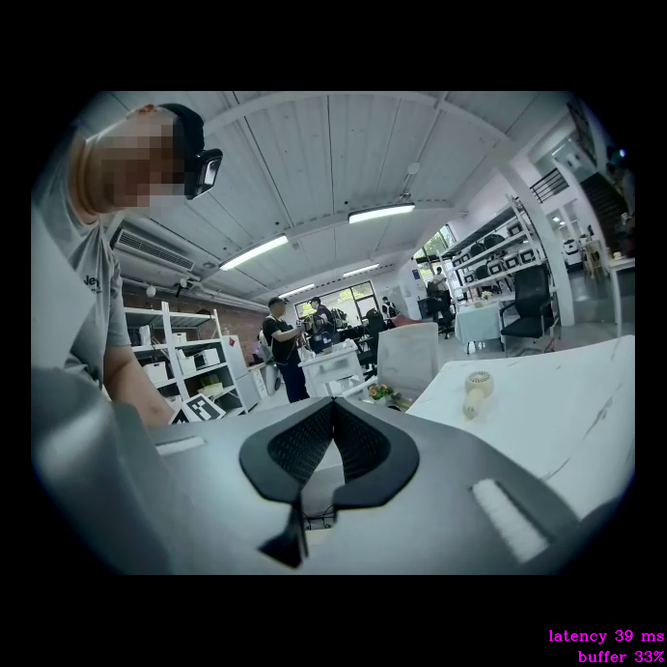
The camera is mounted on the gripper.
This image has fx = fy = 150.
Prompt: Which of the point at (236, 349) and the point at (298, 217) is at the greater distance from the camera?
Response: I'd go with the point at (236, 349).

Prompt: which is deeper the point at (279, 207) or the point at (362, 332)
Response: Looks like the point at (362, 332).

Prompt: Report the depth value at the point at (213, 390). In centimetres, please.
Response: It's about 176 cm away.

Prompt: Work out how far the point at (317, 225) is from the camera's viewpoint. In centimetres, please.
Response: Looks like 211 cm.

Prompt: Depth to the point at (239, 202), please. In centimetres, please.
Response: It's 127 cm away.

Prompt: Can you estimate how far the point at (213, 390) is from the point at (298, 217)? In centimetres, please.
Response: About 301 cm, straight-line.

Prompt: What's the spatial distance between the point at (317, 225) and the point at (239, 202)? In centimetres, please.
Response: That's roughly 127 cm.

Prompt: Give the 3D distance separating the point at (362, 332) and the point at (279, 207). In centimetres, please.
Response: About 274 cm.

